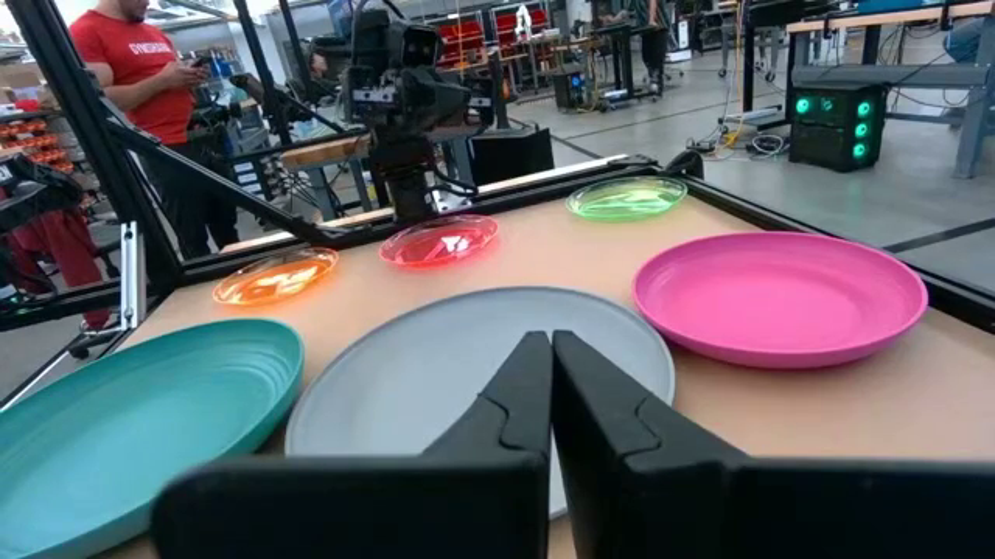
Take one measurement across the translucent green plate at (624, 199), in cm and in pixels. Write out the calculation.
Real size: about 15.8 cm
Edge pixels: (568, 205), (684, 194)
Size in the image = sqrt((684 - 568)^2 + (205 - 194)^2) = 117 px
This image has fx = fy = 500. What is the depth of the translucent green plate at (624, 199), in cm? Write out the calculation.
Depth = focal length * real size / size in the image = 500 * 15.8 / 117 = 67.5 cm
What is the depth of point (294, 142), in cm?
229.9
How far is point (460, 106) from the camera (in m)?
0.527
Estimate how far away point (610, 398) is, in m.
0.074
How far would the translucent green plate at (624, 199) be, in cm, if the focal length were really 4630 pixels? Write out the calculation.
Depth = focal length * real size / size in the image = 4630 * 15.8 / 117 = 625.2 cm
